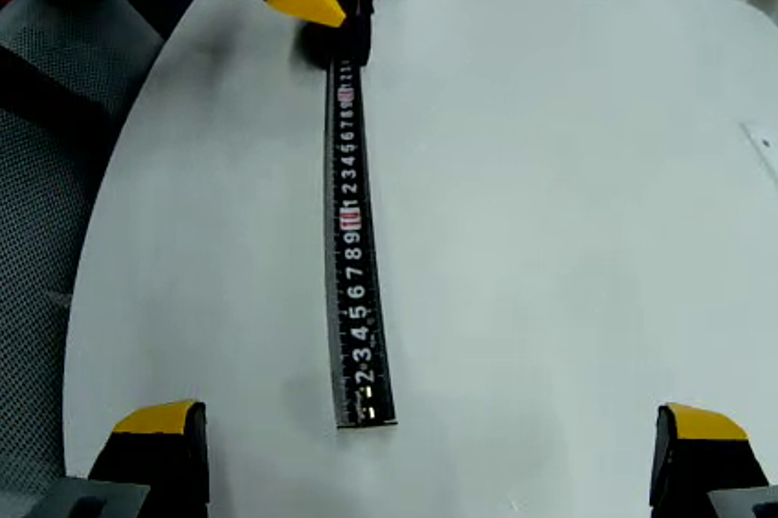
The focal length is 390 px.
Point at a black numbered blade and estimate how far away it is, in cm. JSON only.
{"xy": [364, 399], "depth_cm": 14.8}
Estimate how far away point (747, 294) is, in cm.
20.1
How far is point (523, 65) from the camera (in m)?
0.287
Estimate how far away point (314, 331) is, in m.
0.176
